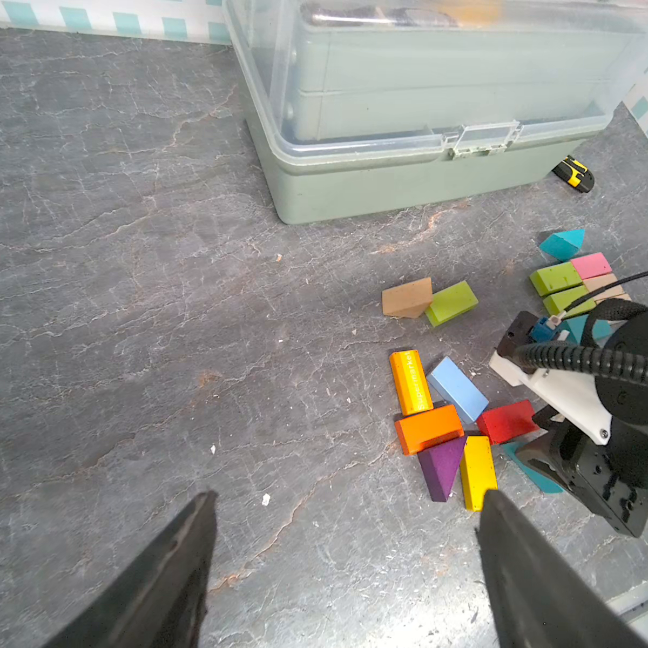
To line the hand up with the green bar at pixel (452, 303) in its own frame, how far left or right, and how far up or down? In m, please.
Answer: right by 0.117 meters; down by 0.083 meters
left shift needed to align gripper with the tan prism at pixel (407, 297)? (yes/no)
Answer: no
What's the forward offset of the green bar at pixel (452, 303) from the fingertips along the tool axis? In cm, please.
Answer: 30.1 centimeters
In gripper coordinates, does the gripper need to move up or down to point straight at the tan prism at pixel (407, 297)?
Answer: down
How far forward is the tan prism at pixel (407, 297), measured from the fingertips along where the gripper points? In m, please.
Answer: 0.291 meters
